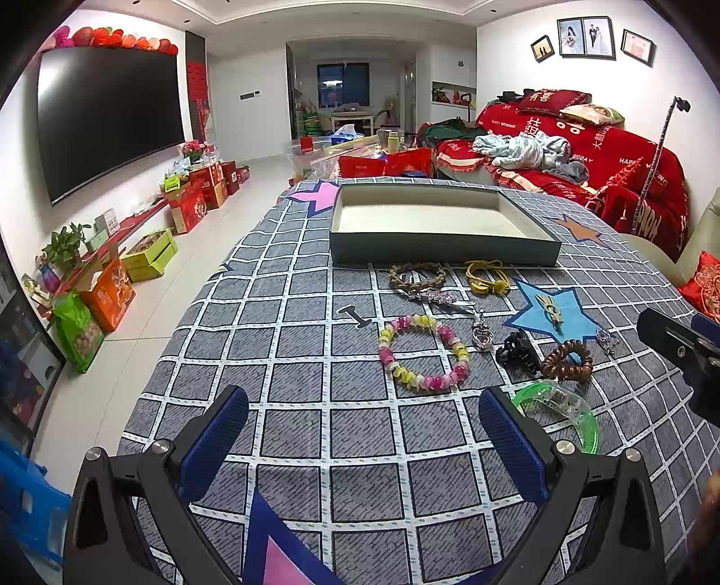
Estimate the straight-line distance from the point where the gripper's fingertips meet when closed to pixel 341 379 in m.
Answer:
0.058

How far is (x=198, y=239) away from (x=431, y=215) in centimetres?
188.8

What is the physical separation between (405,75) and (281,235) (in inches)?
241.51

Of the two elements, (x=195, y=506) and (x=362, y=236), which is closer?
(x=195, y=506)

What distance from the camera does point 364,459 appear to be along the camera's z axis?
0.140m

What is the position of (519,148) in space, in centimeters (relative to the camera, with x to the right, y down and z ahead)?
(96.0, -98.0, 129.6)

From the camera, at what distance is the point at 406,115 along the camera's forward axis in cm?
475.4

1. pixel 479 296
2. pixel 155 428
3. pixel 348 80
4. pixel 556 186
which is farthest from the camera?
pixel 348 80

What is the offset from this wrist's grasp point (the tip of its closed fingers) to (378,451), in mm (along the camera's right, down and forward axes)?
(9, 47, 14)

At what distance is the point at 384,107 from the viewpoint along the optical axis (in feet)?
15.694

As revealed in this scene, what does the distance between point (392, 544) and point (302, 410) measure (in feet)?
0.327

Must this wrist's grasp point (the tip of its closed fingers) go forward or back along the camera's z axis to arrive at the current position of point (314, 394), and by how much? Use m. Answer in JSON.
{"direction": "forward", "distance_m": 0.045}

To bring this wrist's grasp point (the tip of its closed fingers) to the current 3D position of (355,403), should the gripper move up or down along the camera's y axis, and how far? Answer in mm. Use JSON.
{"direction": "down", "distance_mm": 26}

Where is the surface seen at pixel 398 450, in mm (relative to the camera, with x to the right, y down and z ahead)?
(20, 82, 144)

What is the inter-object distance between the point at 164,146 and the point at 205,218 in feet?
3.052

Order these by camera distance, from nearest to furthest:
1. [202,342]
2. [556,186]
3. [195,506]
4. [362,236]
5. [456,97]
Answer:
1. [195,506]
2. [202,342]
3. [362,236]
4. [556,186]
5. [456,97]

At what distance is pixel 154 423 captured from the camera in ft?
0.484

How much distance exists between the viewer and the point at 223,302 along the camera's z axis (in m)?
0.254

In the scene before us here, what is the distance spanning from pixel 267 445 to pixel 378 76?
6.469 metres

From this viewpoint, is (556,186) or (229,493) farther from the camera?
(556,186)

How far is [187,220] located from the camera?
183.0cm

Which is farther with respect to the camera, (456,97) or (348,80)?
(348,80)

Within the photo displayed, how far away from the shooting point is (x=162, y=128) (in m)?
1.673

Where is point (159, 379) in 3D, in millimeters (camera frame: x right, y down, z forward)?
(-167, 58, 178)

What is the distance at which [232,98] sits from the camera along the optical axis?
3286mm

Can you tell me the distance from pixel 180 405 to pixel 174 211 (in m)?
2.217

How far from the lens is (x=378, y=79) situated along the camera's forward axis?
435.5 centimetres
